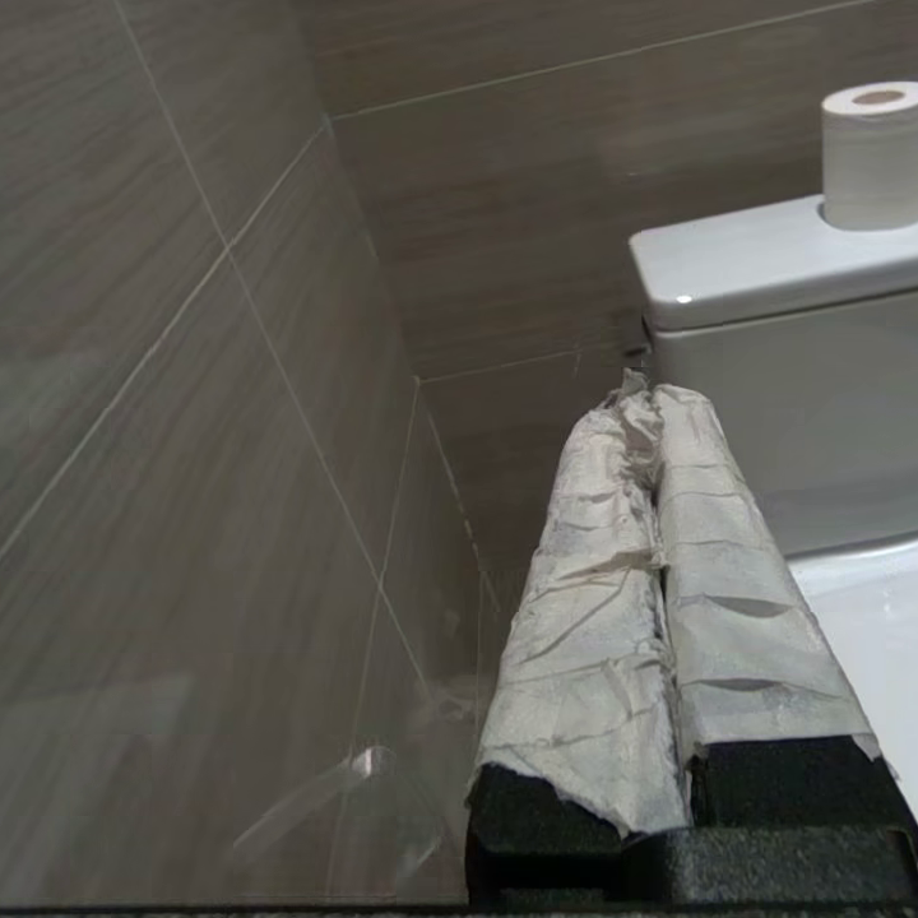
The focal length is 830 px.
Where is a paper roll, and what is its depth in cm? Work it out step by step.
Position in the image: (882, 157)
Edges: (887, 83), (887, 230)
Span in the image = 230 - 83 = 147 px
True span ≈ 12.0 cm
Depth = focal length × true span / span in the image = 830 × 12.0 / 147 = 67.8 cm
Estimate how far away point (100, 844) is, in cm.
31.1
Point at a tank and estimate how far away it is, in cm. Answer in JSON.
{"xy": [891, 384], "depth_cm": 71.6}
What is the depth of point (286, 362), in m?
0.586
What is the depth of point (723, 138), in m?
0.842
